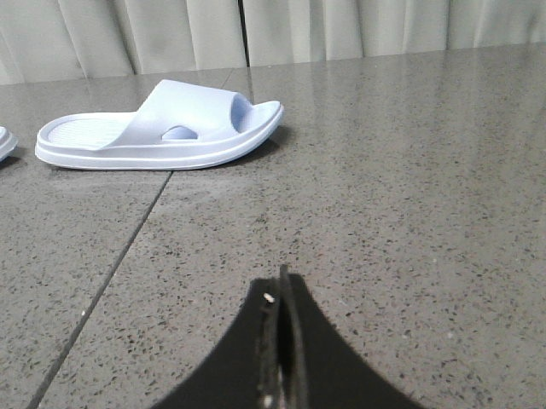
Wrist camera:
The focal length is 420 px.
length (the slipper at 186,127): 23.0 centimeters
